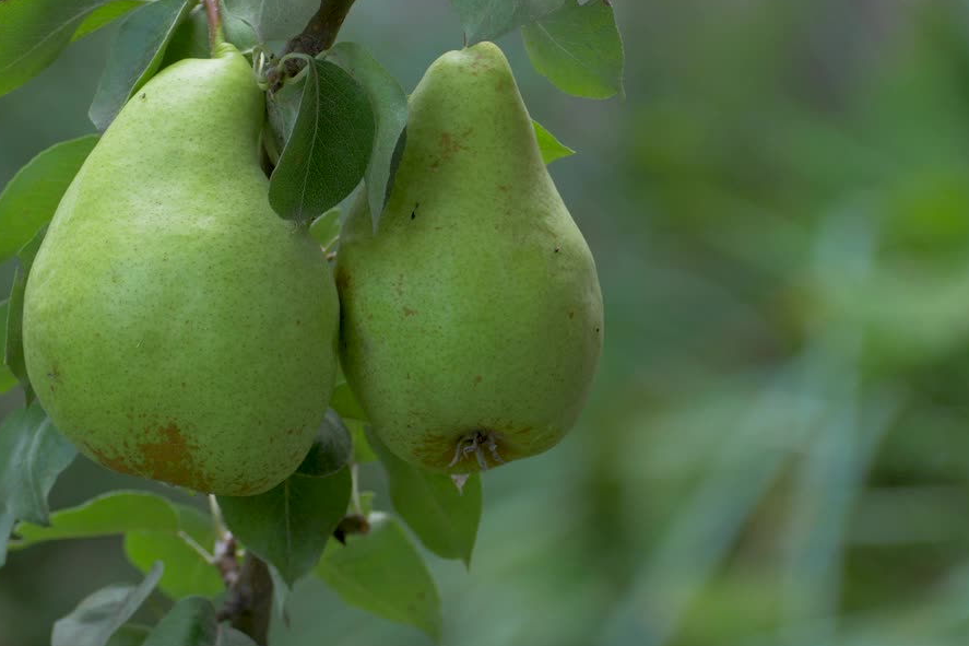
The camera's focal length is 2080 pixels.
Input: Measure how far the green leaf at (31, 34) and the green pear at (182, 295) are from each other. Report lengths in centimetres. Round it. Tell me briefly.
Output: Looks like 10 cm.
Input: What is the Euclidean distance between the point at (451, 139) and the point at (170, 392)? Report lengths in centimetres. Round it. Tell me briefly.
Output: Straight line: 10 cm.
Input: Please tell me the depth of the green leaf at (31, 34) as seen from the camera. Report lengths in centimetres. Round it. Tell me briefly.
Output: It's 51 cm away.
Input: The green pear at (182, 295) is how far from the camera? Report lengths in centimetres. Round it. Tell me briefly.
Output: The green pear at (182, 295) sits about 45 cm away.
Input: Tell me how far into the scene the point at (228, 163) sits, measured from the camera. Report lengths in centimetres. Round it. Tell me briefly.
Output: Roughly 48 cm.
